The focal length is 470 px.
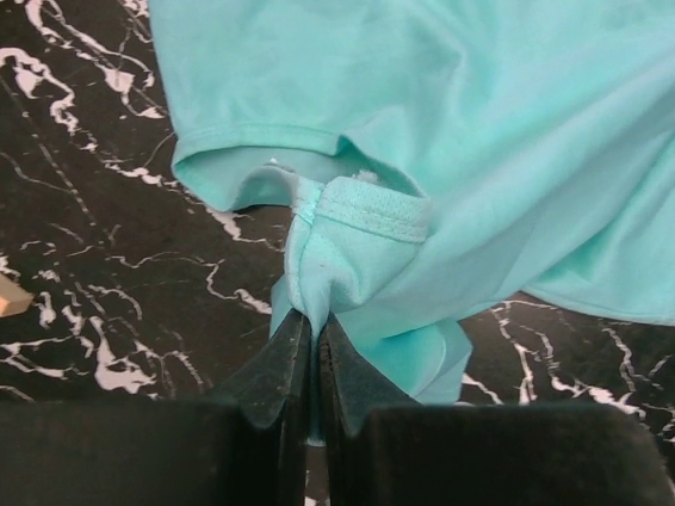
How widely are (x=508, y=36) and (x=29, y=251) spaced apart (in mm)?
324

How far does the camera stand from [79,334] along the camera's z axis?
0.982 ft

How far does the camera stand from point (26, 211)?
297 mm

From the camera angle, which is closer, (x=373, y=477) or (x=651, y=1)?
(x=373, y=477)

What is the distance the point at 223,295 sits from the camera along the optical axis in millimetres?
294

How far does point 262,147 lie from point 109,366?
0.574 ft

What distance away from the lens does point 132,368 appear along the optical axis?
29.9 centimetres

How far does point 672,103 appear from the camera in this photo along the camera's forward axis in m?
0.235

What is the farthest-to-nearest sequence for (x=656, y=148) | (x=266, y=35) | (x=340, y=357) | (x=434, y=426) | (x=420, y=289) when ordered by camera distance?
(x=266, y=35), (x=656, y=148), (x=420, y=289), (x=340, y=357), (x=434, y=426)

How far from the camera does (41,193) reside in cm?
29.6

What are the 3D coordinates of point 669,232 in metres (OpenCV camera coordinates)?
(0.186, -0.012, 0.266)

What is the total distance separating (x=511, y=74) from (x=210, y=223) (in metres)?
0.196

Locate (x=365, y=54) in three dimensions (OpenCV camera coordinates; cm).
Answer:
(1.6, -11.6, 27.5)

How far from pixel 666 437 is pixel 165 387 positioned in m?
0.313

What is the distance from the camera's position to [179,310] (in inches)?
11.63

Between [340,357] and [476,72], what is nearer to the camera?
[340,357]

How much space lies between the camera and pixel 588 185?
0.770 feet

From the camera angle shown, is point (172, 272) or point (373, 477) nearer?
point (373, 477)

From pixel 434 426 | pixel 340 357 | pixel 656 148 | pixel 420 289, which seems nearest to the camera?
pixel 434 426

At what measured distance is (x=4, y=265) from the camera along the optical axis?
0.300m

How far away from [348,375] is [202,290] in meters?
0.221

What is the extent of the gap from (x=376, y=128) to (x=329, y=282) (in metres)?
0.157

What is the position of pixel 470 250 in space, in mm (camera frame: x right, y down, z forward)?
(52, -1, 184)
